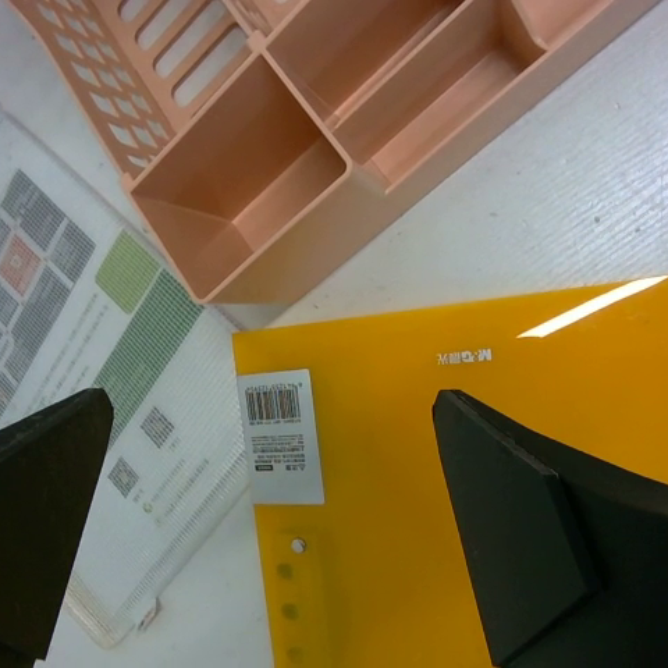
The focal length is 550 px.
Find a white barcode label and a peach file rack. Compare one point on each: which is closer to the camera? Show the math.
White barcode label: at (274, 400), depth ≈ 28.4 cm
Peach file rack: at (270, 131), depth ≈ 25.1 cm
Comparison: 25.1 < 28.4
Answer: peach file rack
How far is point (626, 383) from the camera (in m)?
0.232
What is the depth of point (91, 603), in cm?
36.6
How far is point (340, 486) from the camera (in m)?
0.275
